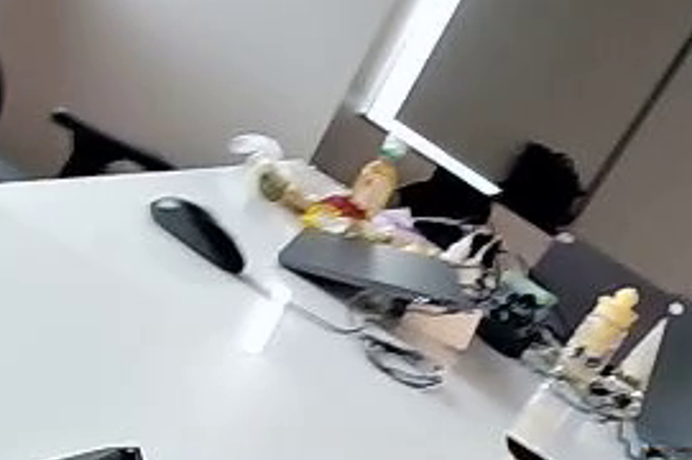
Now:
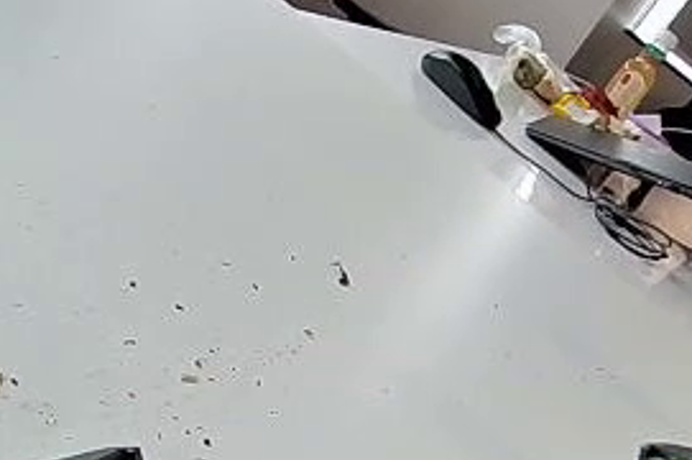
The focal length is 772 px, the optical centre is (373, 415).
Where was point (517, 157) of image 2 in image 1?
[270, 301]
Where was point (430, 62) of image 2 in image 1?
[158, 211]
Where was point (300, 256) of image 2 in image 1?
out of view
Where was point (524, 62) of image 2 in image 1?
[267, 175]
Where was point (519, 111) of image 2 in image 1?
[268, 232]
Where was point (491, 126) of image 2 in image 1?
[237, 270]
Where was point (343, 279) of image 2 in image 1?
out of view
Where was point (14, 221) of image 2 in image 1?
out of view
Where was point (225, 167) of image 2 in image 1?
out of view
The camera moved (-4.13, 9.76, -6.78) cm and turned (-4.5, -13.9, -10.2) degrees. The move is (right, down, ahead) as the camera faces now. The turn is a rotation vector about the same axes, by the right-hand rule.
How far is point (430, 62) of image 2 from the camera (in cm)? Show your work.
Match in image 1: (158, 211)
Lens distortion: small
Corrected for the turn = (158, 211) rotated by (4.5, 13.9, 10.2) degrees = (391, 134)
Parallax in y = 134 - 62 = 72 px
Pixels from centre = 134 - 415 = -281 px
Depth = (focal length × move down - pixels from centre × move ahead) / parallax = (772 × 9.76 - (-281) × (-6.78)) / 72 = (7534.72 - 1905.18) / 72 = 5629.54 / 72 = 78.2 cm
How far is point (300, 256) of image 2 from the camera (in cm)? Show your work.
Match in image 1: out of view, so can't triangulate
Depth ≈ 29.1 cm
